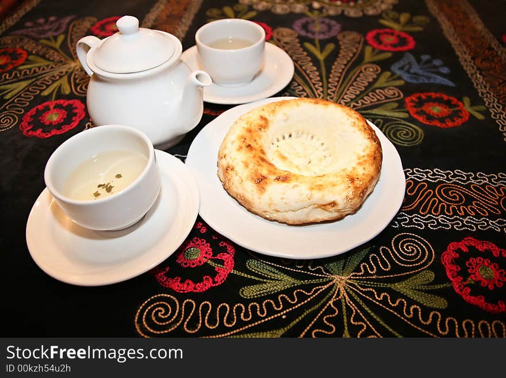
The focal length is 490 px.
i need the depth for the white ceramic teapot at pixel (142,82)
Answer in cm. Use a full sentence.
Judging by eye, the white ceramic teapot at pixel (142,82) is 48.9cm from the camera.
i need the depth for the white teacup at pixel (104,176)
Answer in cm. Use a full sentence.
Judging by eye, the white teacup at pixel (104,176) is 46.2cm from the camera.
i need the depth for the golden brown bread crust at pixel (301,160)
Answer in cm. Use a full sentence.
Judging by eye, the golden brown bread crust at pixel (301,160) is 49.7cm from the camera.
i need the depth for the teapot lid at pixel (133,48)
Answer in cm. Use a full sentence.
Judging by eye, the teapot lid at pixel (133,48) is 47.5cm from the camera.
